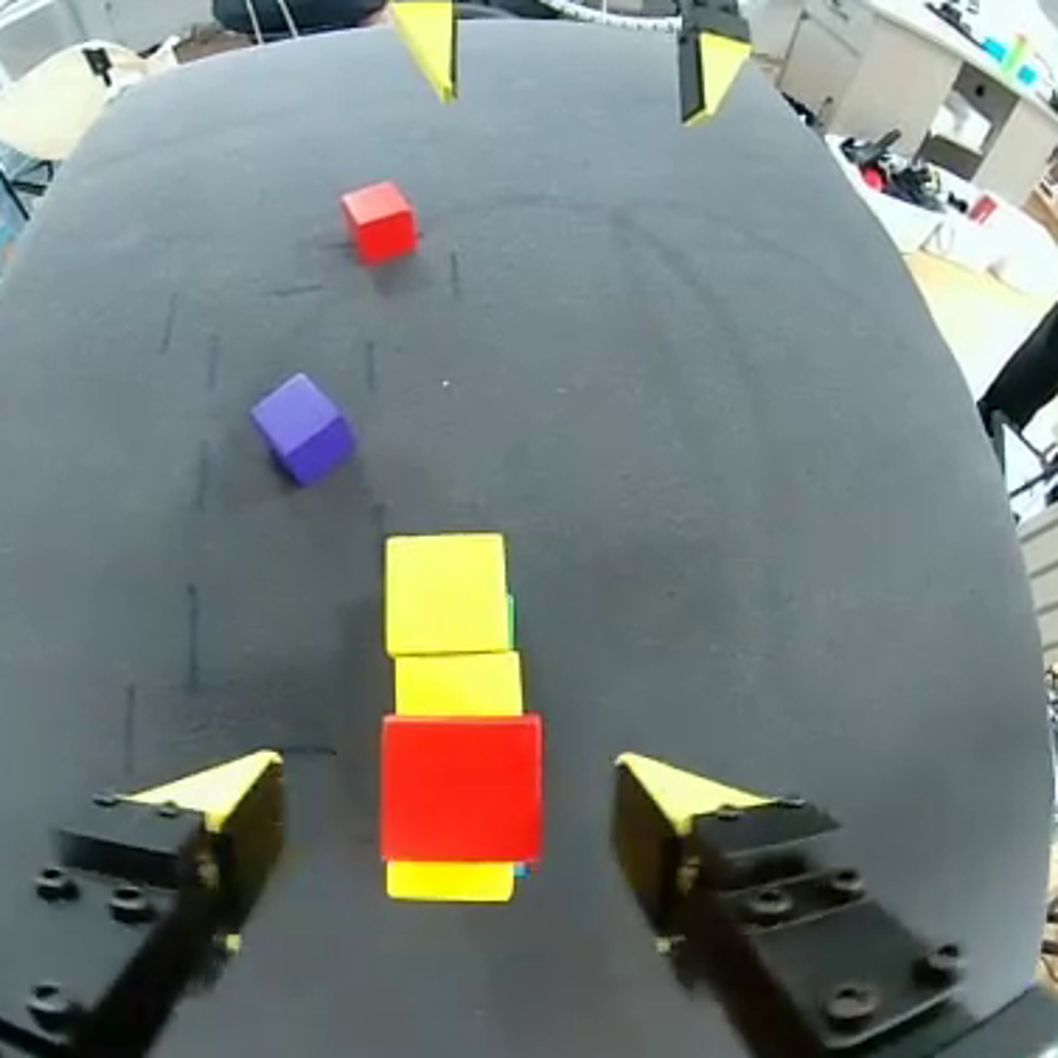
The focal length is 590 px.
In reality, the yellow cube at x=447, y=579 is 1.2 inches wide.
Out of the yellow cube at x=447, y=579 and the red cube at x=377, y=214, closest to the camera is the yellow cube.
From the image, the width of the purple cube at x=310, y=433 is estimated at 1.2 inches.
The picture puts the purple cube at x=310, y=433 at a depth of 9.1 inches.
